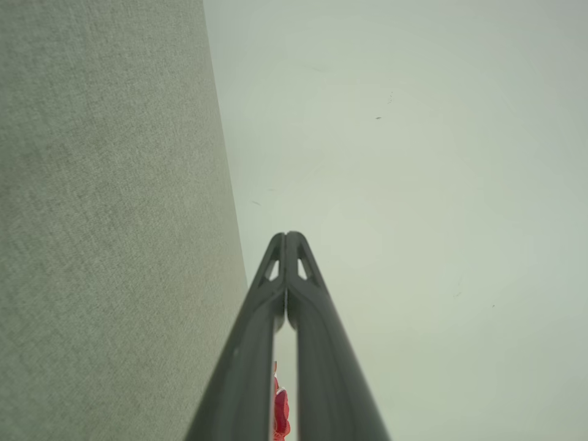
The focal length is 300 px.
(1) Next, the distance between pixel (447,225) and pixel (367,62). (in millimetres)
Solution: around 250 mm
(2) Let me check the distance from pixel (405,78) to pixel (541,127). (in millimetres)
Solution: around 183 mm
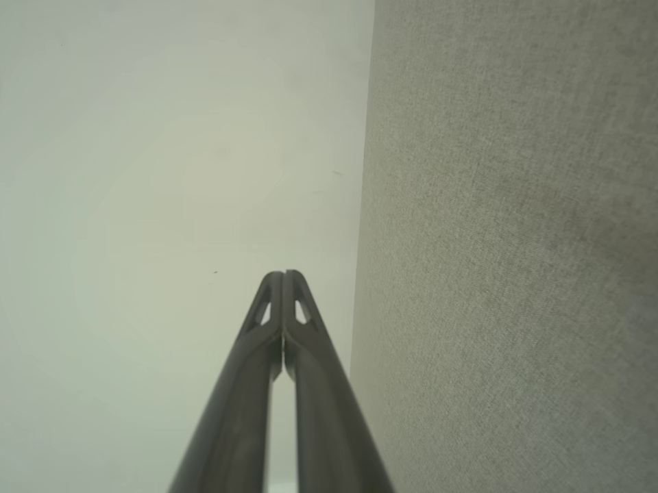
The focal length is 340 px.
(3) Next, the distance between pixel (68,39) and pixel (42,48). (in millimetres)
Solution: around 28 mm
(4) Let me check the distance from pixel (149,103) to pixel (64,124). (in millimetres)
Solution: around 92 mm
